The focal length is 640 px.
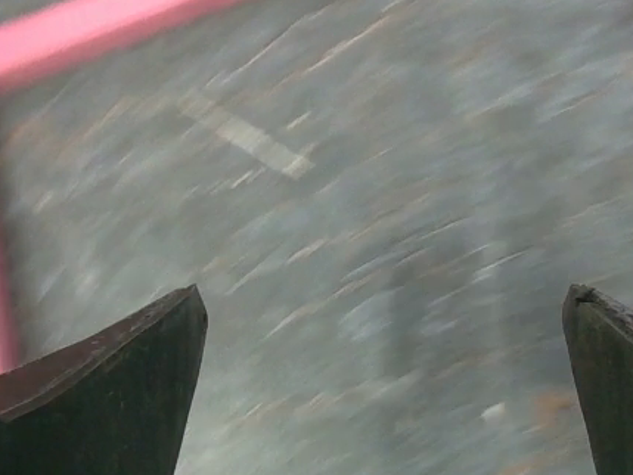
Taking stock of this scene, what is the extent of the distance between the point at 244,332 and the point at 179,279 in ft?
0.12

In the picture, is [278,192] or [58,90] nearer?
[278,192]

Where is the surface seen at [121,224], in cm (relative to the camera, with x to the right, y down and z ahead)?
(-8.1, -0.5, 28.1)

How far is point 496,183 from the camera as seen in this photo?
0.25 metres

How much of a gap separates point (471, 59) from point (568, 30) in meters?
0.04

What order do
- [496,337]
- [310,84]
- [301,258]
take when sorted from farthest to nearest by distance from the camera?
[310,84] > [301,258] > [496,337]

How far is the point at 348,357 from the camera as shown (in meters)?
0.24

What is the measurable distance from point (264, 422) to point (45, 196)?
0.460 ft

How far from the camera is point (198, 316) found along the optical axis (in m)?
0.15

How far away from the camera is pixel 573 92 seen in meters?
0.25

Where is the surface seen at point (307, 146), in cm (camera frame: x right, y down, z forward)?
(-0.3, -3.8, 27.2)

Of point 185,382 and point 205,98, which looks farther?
point 205,98

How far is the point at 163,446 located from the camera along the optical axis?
0.413ft

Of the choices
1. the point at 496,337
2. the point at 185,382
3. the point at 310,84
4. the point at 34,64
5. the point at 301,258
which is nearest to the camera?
the point at 185,382

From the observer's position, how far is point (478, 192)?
251mm

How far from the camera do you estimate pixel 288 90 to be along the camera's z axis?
28.1 centimetres

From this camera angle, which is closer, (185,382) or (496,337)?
(185,382)

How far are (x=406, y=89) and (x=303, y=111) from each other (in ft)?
0.15

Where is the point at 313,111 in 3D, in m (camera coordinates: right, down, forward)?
(-0.001, -0.054, 0.276)

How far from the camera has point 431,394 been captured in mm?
234

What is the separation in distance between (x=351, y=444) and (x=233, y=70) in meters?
0.17

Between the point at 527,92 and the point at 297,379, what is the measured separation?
0.490 feet

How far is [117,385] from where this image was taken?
106 mm
